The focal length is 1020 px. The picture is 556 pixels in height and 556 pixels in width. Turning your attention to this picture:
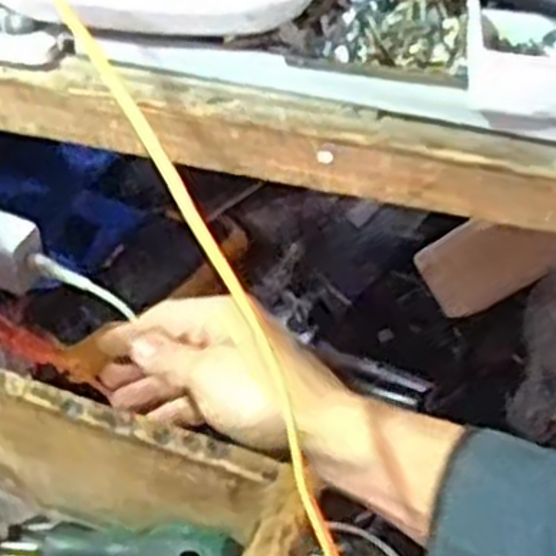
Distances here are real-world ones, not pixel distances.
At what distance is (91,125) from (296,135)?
100mm

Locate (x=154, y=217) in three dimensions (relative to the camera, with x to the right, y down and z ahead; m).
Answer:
(-0.103, -0.051, 0.845)

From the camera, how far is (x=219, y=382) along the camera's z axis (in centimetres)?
49.0

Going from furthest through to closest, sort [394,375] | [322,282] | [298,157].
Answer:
[322,282] > [394,375] > [298,157]

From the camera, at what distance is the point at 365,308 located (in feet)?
2.664

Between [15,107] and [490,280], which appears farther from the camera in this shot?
[490,280]

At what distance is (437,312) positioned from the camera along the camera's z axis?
0.790 m

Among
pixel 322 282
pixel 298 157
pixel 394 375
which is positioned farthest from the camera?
pixel 322 282

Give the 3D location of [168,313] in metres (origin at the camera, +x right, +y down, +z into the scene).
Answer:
(-0.058, 0.019, 0.540)

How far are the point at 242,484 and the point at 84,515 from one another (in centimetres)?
9.7

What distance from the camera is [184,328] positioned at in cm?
53.3

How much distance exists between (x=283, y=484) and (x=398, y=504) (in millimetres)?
71

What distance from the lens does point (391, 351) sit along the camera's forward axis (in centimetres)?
80.8

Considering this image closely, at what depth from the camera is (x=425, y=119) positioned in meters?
0.446

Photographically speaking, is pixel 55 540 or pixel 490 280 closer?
pixel 55 540

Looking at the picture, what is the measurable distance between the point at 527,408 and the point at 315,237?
20.6 cm

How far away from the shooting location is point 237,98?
1.505 feet

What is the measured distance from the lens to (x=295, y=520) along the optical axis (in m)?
0.413

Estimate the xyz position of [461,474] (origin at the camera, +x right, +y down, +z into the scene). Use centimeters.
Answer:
(8.0, 8.6, 45.6)

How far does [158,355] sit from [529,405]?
1.101 ft

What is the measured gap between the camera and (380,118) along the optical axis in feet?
1.481

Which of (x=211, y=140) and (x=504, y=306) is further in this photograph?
(x=504, y=306)
